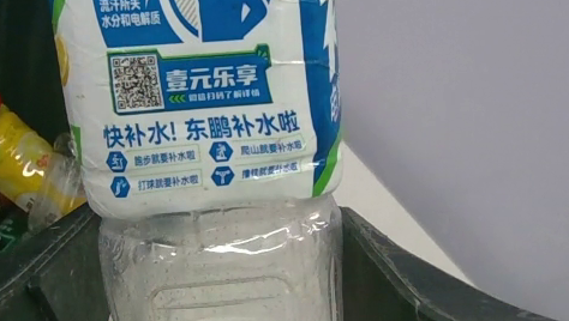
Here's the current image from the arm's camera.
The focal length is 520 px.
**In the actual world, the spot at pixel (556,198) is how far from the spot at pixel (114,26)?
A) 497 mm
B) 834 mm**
B

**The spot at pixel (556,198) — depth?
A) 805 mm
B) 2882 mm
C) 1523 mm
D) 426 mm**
A

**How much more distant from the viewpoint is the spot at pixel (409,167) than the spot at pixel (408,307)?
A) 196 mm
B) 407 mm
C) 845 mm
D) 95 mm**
C

